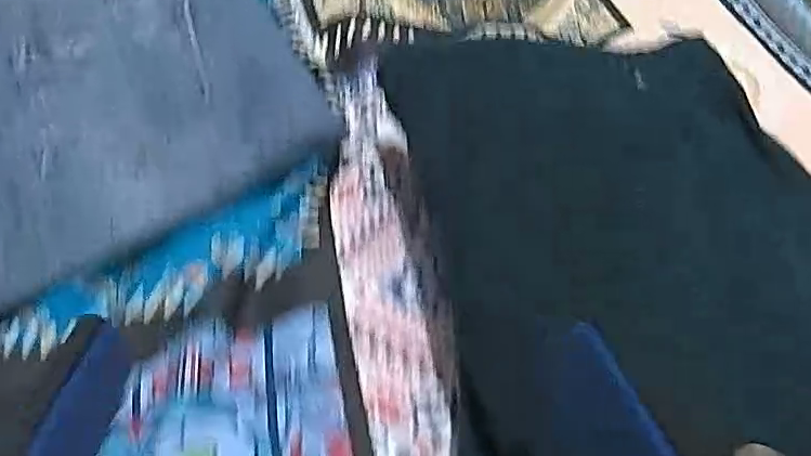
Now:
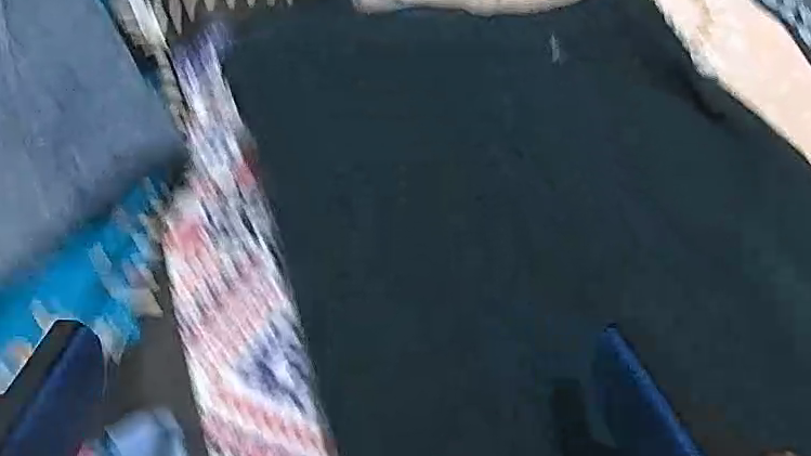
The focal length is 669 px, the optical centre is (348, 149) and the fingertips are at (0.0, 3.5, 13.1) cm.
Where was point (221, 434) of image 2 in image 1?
[361, 325]
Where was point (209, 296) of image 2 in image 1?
[359, 235]
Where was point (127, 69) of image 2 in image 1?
[302, 74]
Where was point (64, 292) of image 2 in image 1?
[241, 228]
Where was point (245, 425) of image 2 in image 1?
[379, 323]
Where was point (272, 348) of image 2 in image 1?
[402, 276]
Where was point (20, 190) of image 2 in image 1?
[204, 152]
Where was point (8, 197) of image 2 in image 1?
[193, 157]
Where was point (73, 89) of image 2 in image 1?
[256, 83]
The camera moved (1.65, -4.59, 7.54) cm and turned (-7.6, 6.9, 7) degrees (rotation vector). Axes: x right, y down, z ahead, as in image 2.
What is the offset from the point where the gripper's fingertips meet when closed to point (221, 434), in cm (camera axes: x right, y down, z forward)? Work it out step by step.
In image 1: (361, 325)
Lens distortion: too large to triangulate
Depth ≈ 17.4 cm
Right of the camera ≈ -3.6 cm
Down from the camera ≈ 8.1 cm
From the fingertips = (right, down, depth) − fingertips = (-3.6, 8.1, 17.4) − (0.0, 3.5, 13.1) = (-3.6, 4.6, 4.3) cm
Would closing now pinch that exact spot? no
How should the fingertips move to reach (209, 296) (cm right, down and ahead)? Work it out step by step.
In image 1: (359, 235)
Lens distortion: small
Without the rotation = (359, 235) rotated by (7.6, -6.9, -7) degrees = (283, 149)
Parallax in y = 149 − 296 = -147 px
Pixels from centre = 149 − 149 = 0 px
Depth = (focal length × move down − pixels from centre × move ahead) ÷ parallax = (669 × (-4.59) − 0 × 7.54) ÷ (-147) = (-3070.71 − 0) ÷ (-147) = -3070.71 ÷ (-147) = 20.9 cm
Right of the camera ≈ -4.5 cm
Down from the camera ≈ 4.8 cm
From the fingertips = (right, down, depth) − fingertips = (-4.5, 4.8, 20.9) − (0.0, 3.5, 13.1) = (-4.5, 1.3, 7.8) cm
Would closing now pinch that exact spot? no
